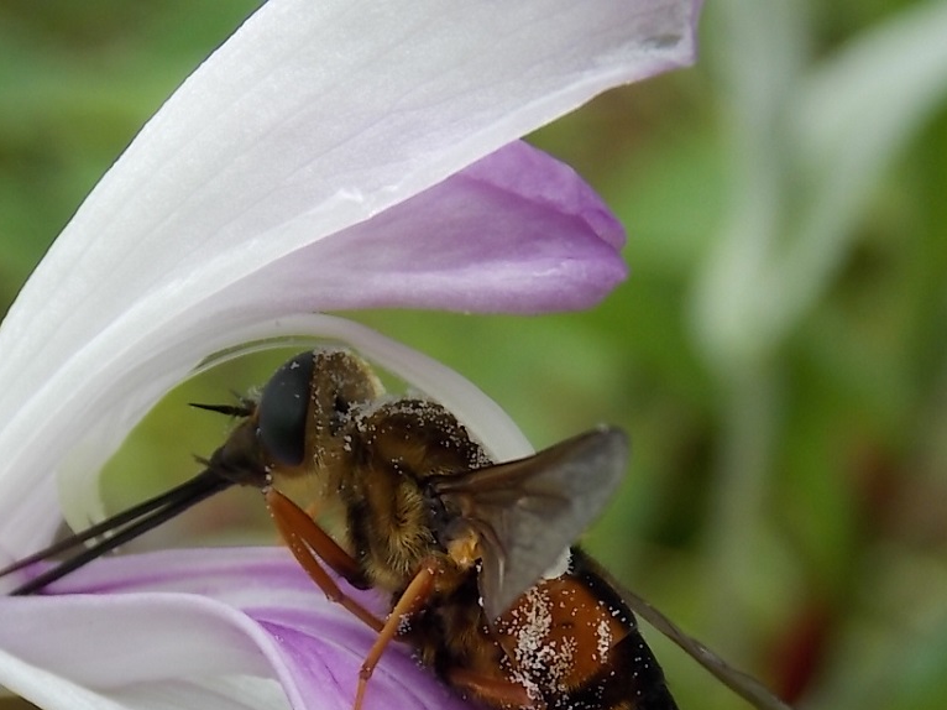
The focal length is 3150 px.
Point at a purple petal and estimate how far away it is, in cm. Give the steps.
Location: (464, 245)
Edges: (241, 290), (620, 223)
Apparent size = √((620 - 241)² + (290 - 223)²) = 385 px
Physical size ≈ 1.1 cm
Distance = focal length · physical size / apparent size = 3150 · 1.1 / 385 = 9.0 cm
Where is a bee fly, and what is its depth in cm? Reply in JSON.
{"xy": [477, 586], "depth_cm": 9.1}
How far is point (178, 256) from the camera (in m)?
0.091
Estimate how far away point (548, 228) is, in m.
0.093
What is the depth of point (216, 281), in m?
0.090
